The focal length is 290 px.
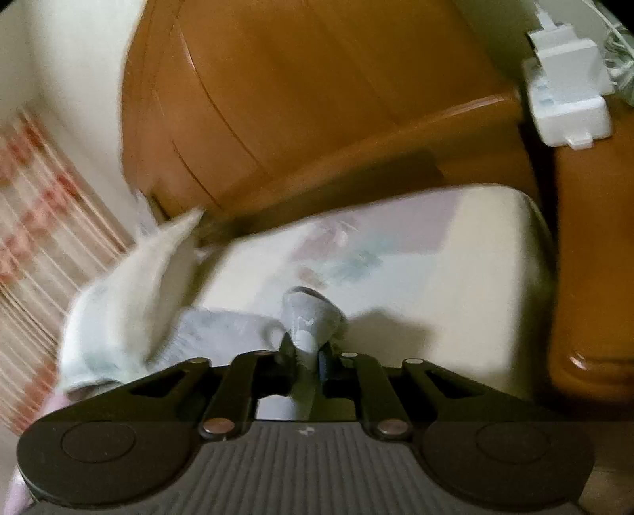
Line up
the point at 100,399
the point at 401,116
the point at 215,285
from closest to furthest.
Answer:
the point at 100,399, the point at 401,116, the point at 215,285

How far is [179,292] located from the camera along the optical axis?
1.775 feet

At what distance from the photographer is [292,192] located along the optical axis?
1.372 ft

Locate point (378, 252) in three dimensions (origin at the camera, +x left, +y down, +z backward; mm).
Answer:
(-62, -19, -262)

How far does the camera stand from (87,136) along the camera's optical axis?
5.515 feet

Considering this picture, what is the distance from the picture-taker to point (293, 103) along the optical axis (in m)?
0.31

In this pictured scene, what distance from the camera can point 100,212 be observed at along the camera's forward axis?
2.05m

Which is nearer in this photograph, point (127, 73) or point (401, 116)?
point (401, 116)

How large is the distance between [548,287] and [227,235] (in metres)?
0.69

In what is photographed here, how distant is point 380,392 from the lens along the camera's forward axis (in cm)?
6.9

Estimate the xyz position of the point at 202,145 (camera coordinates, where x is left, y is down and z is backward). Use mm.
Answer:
(210, -249, -511)

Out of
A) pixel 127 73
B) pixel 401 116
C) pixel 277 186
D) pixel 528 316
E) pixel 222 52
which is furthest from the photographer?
pixel 127 73

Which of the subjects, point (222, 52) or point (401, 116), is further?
point (222, 52)

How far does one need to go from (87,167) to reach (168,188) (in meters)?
2.10

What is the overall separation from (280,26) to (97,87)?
5.726ft

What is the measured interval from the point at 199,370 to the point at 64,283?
2.69 meters

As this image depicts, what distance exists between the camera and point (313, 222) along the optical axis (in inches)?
16.78

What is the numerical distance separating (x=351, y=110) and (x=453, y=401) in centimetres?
29.0

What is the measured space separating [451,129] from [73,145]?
3043 mm

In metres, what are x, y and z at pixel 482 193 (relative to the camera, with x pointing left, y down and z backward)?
(-0.148, -0.069, -0.217)

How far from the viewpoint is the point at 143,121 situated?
2.179ft

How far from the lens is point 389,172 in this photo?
0.30 m

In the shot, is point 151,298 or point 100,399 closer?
point 100,399
